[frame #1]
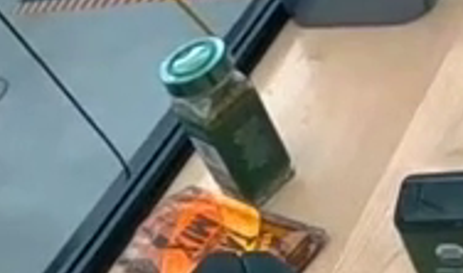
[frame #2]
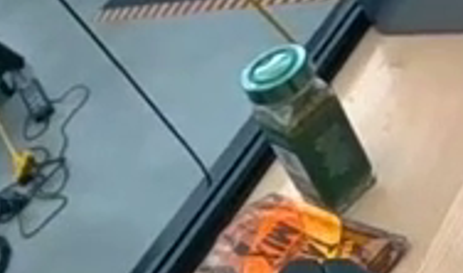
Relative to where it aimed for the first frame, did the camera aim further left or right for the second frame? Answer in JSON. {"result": "left"}
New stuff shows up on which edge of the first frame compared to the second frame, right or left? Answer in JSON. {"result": "right"}
